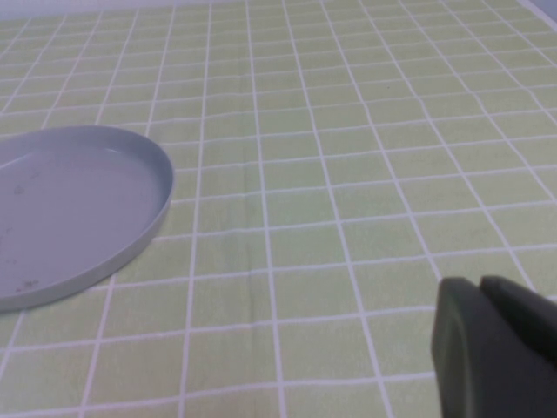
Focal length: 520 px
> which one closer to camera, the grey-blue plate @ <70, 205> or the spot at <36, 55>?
the grey-blue plate @ <70, 205>
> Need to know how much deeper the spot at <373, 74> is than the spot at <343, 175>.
about 11.9 centimetres
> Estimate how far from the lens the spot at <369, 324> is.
about 27.9 centimetres
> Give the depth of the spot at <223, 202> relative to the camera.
about 36.3 centimetres
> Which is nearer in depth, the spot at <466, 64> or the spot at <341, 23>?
the spot at <466, 64>
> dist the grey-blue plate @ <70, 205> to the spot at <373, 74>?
about 30.1 centimetres
